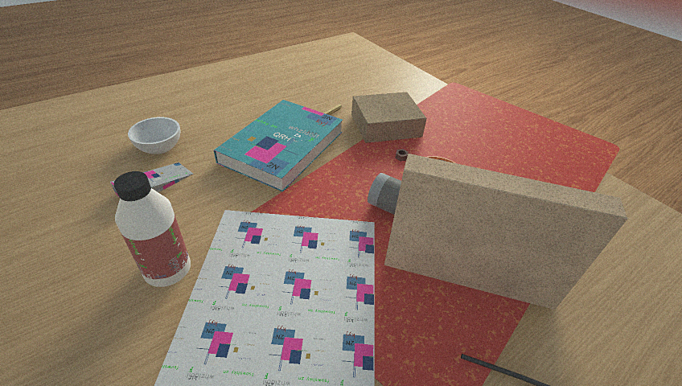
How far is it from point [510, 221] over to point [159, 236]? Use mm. 357 mm.
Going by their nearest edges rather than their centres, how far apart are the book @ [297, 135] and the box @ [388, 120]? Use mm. 32 mm.
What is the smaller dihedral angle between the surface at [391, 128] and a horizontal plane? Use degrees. 90°.
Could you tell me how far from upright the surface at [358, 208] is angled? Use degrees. 90°.
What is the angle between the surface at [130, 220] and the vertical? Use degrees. 27°.
